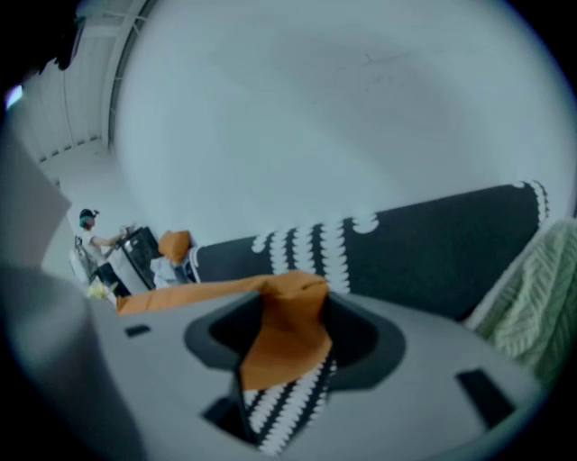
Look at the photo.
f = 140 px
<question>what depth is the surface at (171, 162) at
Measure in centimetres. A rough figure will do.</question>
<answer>45 centimetres.</answer>
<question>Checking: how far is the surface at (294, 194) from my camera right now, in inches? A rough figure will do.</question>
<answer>12 inches.</answer>
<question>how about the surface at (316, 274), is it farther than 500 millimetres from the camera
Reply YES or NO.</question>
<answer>NO.</answer>
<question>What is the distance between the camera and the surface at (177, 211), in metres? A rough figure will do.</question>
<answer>0.60 metres.</answer>
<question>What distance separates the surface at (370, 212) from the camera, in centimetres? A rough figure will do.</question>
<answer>25 centimetres.</answer>
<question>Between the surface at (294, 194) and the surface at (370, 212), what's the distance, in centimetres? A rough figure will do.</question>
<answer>17 centimetres.</answer>
